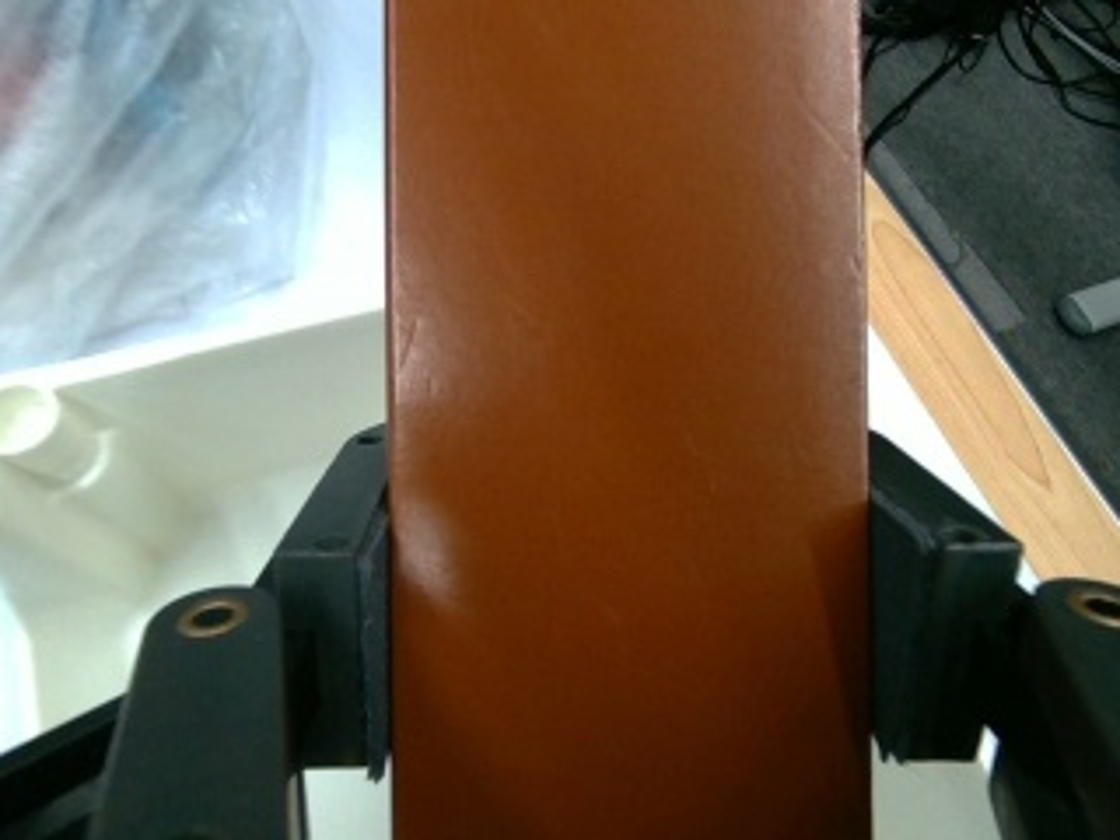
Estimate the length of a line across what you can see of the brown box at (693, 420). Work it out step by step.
True size ~ 4.7 cm
Edge pixels: (390, 420), (862, 420)
Size in pixels = 862 - 390 = 472 px
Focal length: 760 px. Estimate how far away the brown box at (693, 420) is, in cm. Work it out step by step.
Depth = focal length * true size / size in pixels = 760 * 4.7 / 472 = 7.6 cm
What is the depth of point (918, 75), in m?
1.39
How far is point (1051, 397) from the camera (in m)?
1.14
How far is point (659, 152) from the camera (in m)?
0.08
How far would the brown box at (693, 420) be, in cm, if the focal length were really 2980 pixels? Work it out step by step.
Depth = focal length * true size / size in pixels = 2980 * 4.7 / 472 = 29.7 cm
